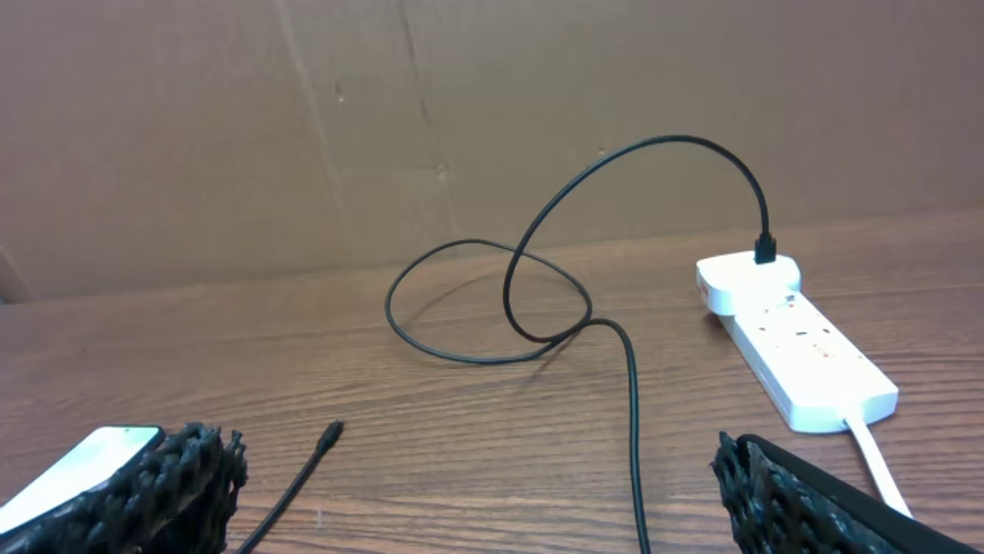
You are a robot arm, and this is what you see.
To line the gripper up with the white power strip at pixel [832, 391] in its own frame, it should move 209 millimetres right and 119 millimetres down.
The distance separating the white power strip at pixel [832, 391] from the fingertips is 298 millimetres.
